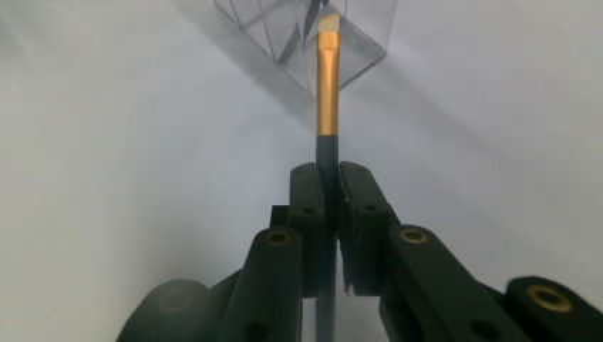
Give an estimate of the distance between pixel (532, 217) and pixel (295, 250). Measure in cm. 14
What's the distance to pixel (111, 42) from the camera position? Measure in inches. 9
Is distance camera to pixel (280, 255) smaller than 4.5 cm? no
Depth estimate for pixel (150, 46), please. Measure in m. 0.22
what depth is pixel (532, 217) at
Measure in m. 0.14
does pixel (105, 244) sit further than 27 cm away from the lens no
